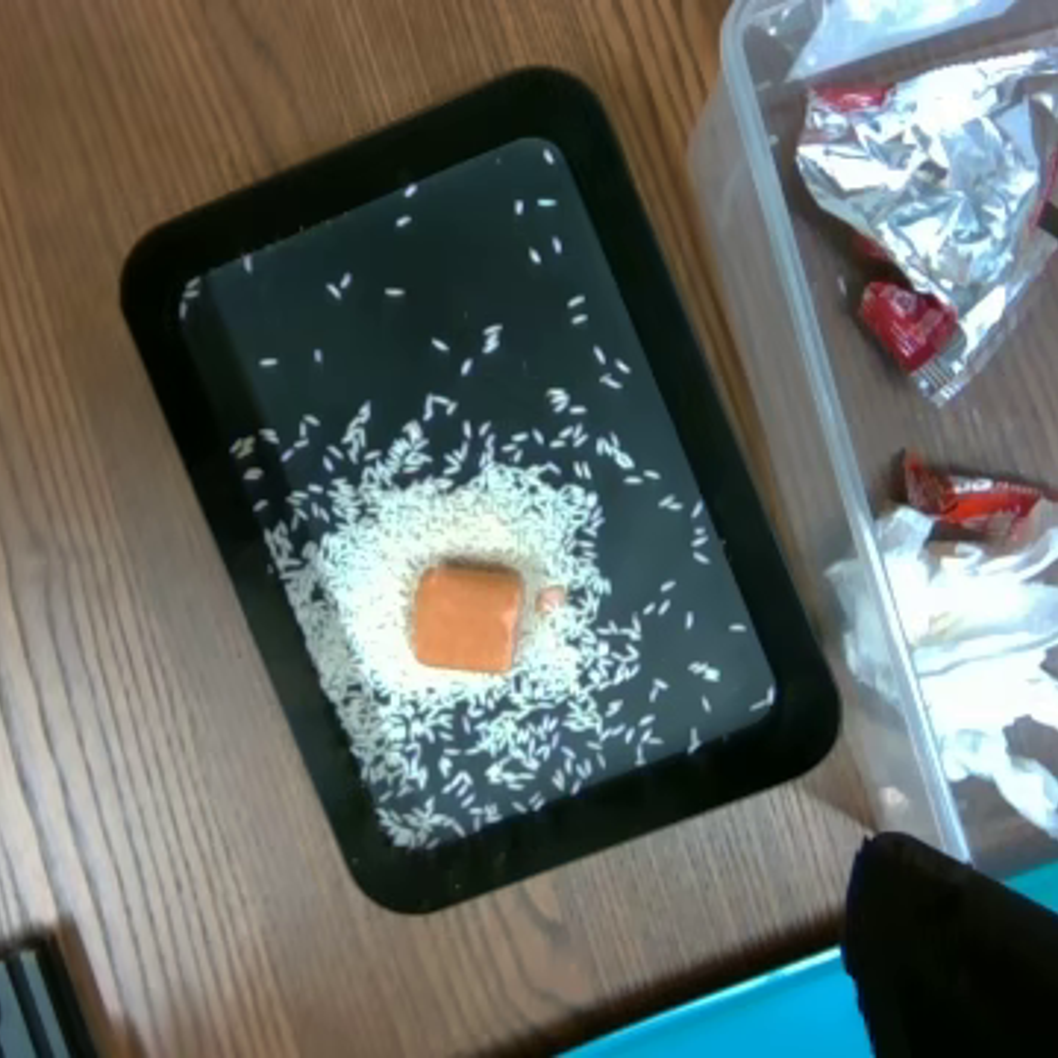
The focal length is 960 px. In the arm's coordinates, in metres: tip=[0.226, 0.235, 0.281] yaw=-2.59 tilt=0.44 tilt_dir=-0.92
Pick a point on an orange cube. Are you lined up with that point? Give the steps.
Orange cube: pixel (468, 601)
Spot straight below the gripper: (424, 611)
Gap right in the image: about 0.016 m
Gap up in the image: about 0.004 m
Image right, in the arm's axes = (cos(yaw), sin(yaw)) = (cos(-2.59), sin(-2.59)) = (-0.852, -0.524)
Image up, in the arm's axes = (-sin(yaw), cos(yaw)) = (0.524, -0.852)
Move = gap right * image right + gap up * image up = 0.016 * (-0.852, -0.524) + 0.004 * (0.524, -0.852) = (-0.012, -0.012) m
Goal = tip + move = (0.226, 0.235) + (-0.012, -0.012) = (0.214, 0.223) m
Length of the move = sqrt((-0.012)^2 + (-0.012)^2) = 0.017 m
Lined up (within 0.02 m)? 0.017 < 0.02, so yes
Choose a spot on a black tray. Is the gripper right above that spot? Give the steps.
Black tray: pixel (542, 107)
Spot straight below the gripper: (424, 611)
Gap right in the image: about 0.042 m
Gap up in the image: about 0.194 m
Image right, in the arm's axes = (cos(yaw), sin(yaw)) = (cos(-2.59), sin(-2.59)) = (-0.852, -0.524)
Image up, in the arm's axes = (-sin(yaw), cos(yaw)) = (0.524, -0.852)
Move = gap right * image right + gap up * image up = 0.042 * (-0.852, -0.524) + 0.194 * (0.524, -0.852) = (0.066, -0.187) m
Goal = tip + move = (0.226, 0.235) + (0.066, -0.187) = (0.292, 0.048) m
Length of the move = sqrt(0.066^2 + (-0.187)^2) = 0.198 m
Lined up (within 0.02 m)? 0.198 >= 0.02, so no
